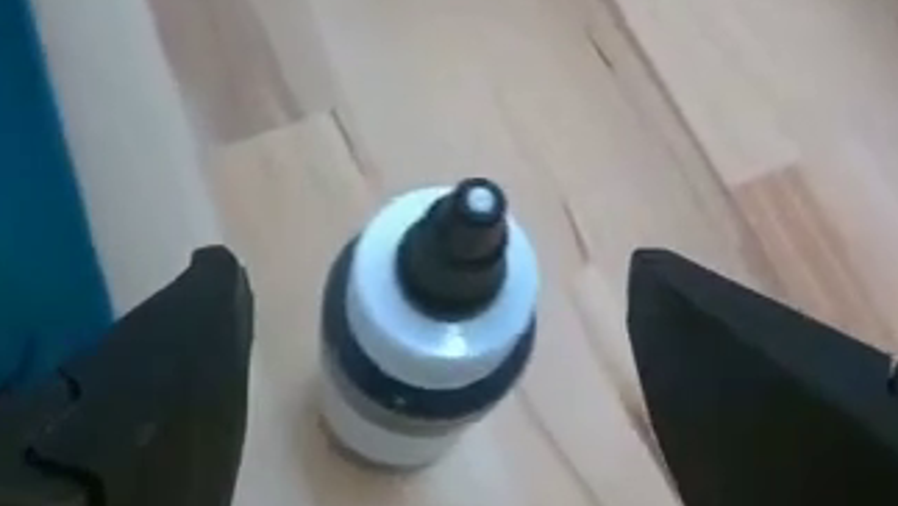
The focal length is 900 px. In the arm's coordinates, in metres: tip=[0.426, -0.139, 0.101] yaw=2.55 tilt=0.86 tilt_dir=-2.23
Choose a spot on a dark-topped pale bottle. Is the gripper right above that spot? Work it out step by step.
Dark-topped pale bottle: at (432, 329)
Spot straight below the gripper: (426, 314)
Offset right in the picture ≈ 0.001 m
Offset up in the picture ≈ -0.001 m
Picture right, in the arm's axes = (cos(yaw), sin(yaw)) = (cos(2.55), sin(2.55)) = (-0.830, 0.558)
Picture up, in the arm's axes = (-sin(yaw), cos(yaw)) = (-0.558, -0.830)
Move = offset right × picture right + offset up × picture up = 0.001 × (-0.830, 0.558) + (-0.001) × (-0.558, -0.830) = (0.000, 0.001) m
Goal = tip + move = (0.426, -0.139) + (0.000, 0.001) = (0.426, -0.138) m
Length of the move = √(0.000² + 0.001²) = 0.001 m
Lined up (within 0.02 m)? 0.001 < 0.02, so yes
